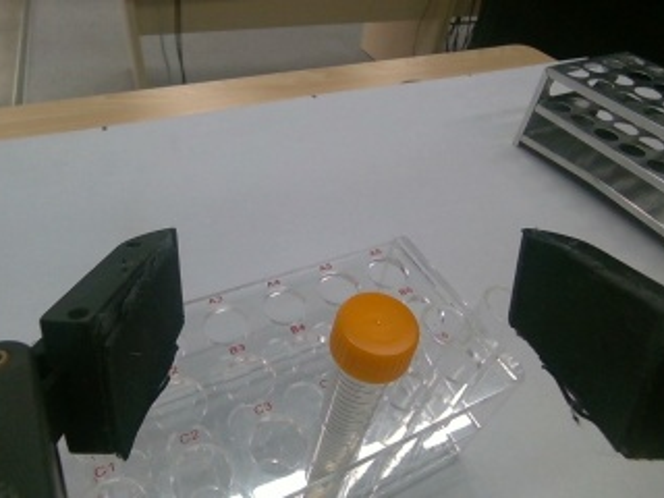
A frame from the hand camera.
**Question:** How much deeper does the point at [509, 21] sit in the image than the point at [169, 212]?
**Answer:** Approx. 981 mm

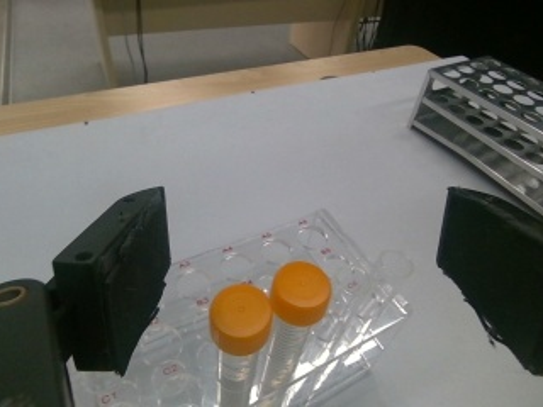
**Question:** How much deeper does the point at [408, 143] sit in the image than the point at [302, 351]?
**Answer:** Approx. 256 mm

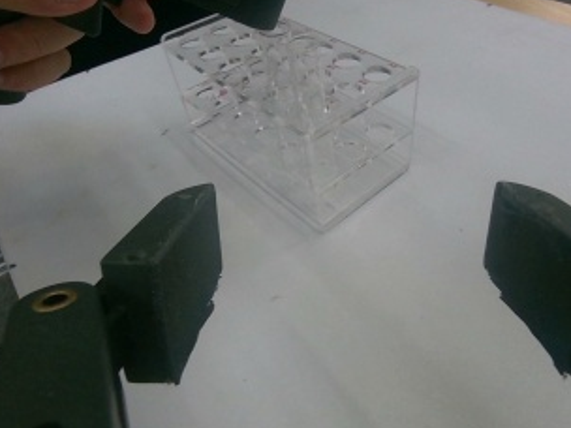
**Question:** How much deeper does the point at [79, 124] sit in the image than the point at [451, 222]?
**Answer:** Approx. 124 mm

